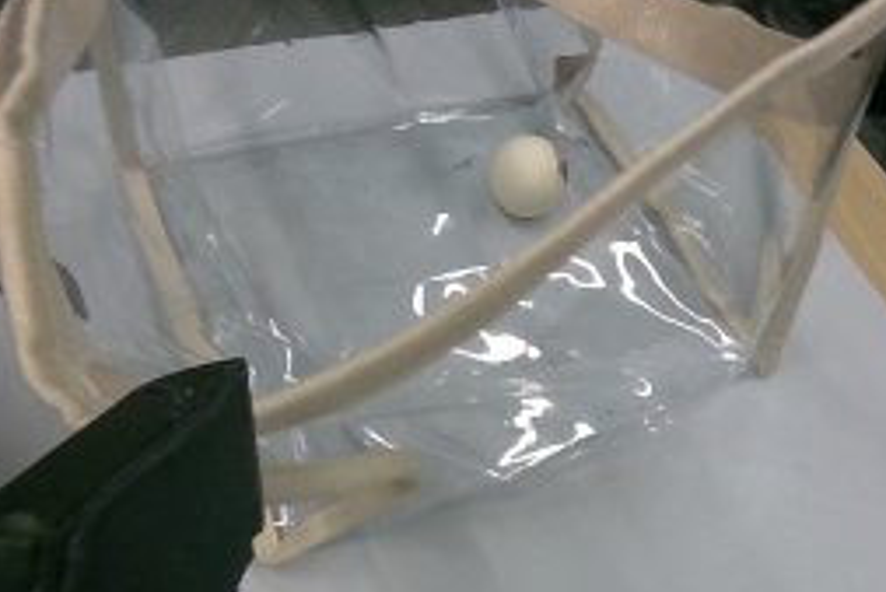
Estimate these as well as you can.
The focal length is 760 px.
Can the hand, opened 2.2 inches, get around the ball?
Yes.
